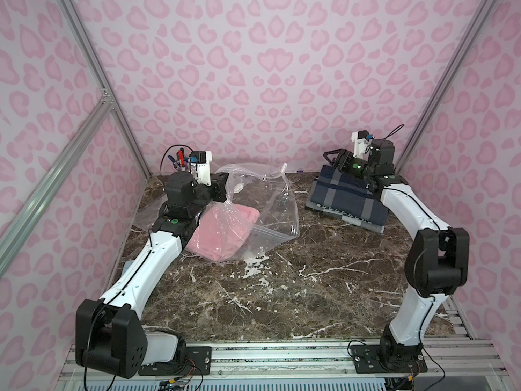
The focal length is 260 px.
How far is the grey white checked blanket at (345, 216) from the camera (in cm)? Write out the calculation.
Actual span ≈ 31.5 cm
Edge pixels: (306, 202), (384, 230)
Apparent span = √((384 − 306)² + (230 − 202)²) = 83 px
Depth = focal length × actual span / apparent span = 260 × 31.5 / 83 = 98.7 cm
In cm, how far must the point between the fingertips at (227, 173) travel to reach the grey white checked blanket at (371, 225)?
60.9
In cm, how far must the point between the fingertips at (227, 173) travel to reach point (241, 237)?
19.6
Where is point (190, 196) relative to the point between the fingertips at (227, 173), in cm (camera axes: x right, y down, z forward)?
-6.6, 6.9, -17.2
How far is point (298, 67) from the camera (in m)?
0.911
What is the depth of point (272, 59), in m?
0.896
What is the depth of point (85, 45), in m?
0.811
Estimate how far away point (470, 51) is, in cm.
83.1
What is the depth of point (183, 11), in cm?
78.7
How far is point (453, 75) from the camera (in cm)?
88.6
